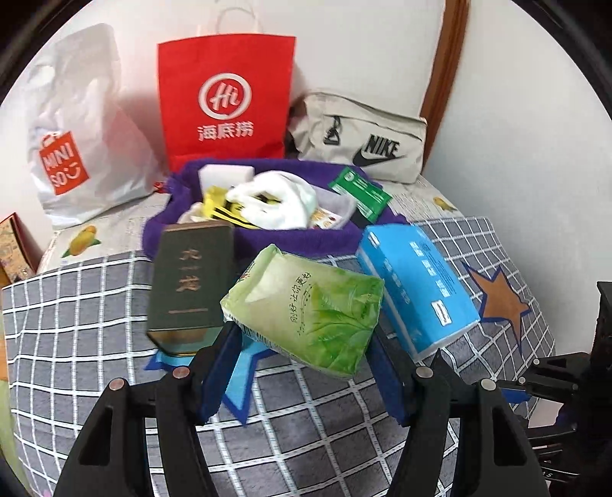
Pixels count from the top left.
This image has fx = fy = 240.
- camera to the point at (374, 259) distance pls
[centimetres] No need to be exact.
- 27 centimetres, roughly.
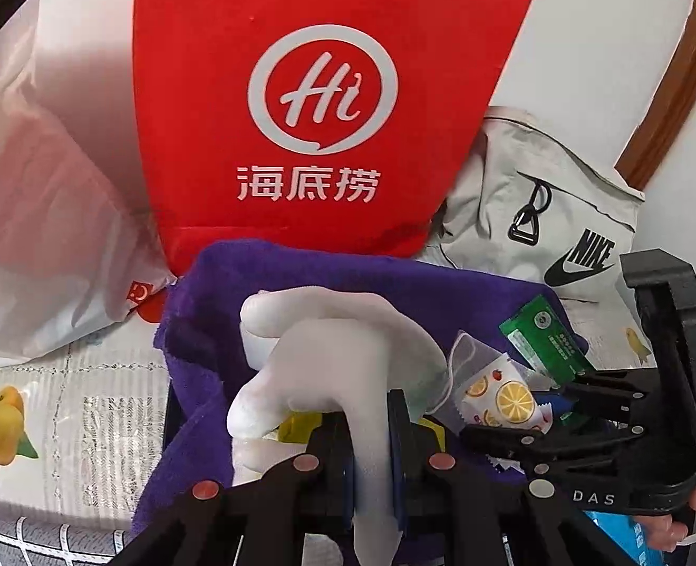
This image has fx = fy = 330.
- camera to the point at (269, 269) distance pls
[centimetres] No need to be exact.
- 24 centimetres, roughly.
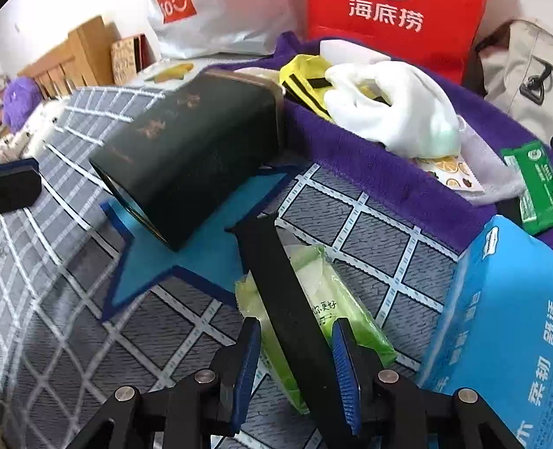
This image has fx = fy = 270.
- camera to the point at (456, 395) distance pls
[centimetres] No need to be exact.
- 5 centimetres, roughly.
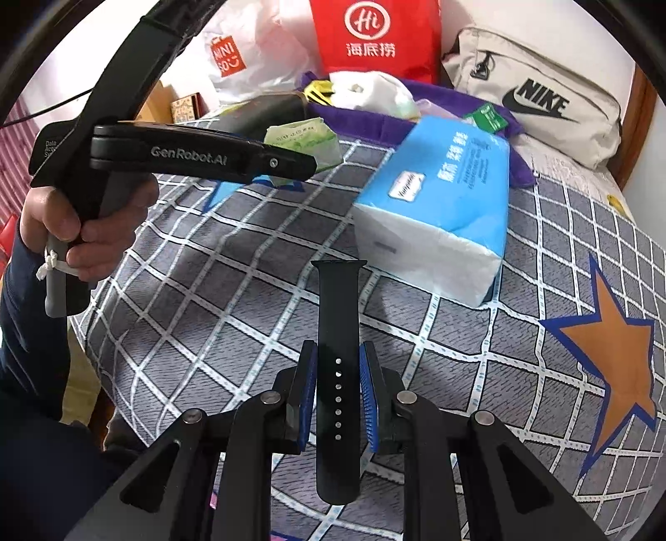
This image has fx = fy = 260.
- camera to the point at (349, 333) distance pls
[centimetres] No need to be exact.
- 13 centimetres, roughly.
